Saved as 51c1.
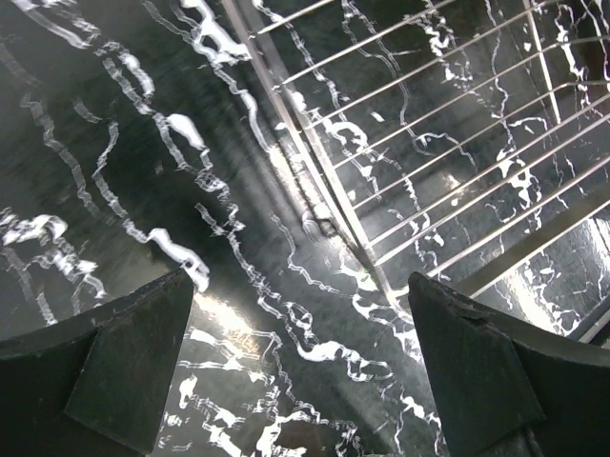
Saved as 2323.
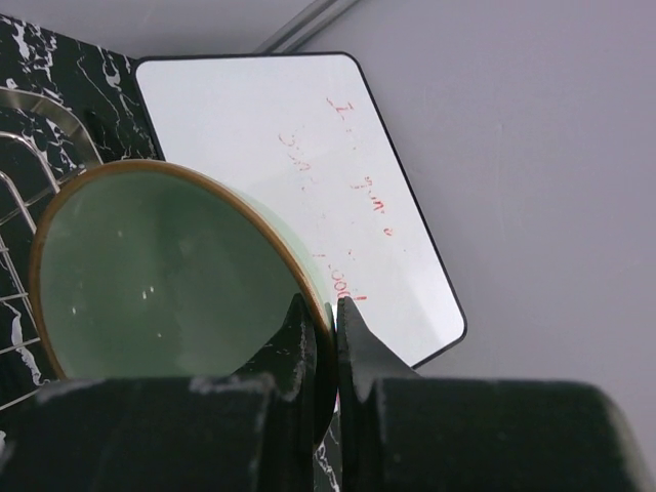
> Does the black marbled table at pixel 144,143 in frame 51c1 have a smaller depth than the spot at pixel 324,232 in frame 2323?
yes
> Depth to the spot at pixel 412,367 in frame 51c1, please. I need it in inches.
12.4 inches
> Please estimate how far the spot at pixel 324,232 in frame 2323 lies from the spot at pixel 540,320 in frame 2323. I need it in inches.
11.9 inches
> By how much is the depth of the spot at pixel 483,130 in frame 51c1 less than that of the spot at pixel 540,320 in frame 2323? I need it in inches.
8.4 inches
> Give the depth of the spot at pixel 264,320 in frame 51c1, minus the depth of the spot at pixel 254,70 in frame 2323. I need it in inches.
-8.0 inches
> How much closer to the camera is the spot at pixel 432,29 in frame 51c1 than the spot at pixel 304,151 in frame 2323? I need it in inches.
8.1 inches
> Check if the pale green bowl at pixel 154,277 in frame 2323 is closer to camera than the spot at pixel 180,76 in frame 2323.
yes
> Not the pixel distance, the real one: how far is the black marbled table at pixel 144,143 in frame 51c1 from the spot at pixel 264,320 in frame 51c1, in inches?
5.7 inches
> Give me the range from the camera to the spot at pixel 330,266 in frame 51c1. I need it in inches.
10.9 inches
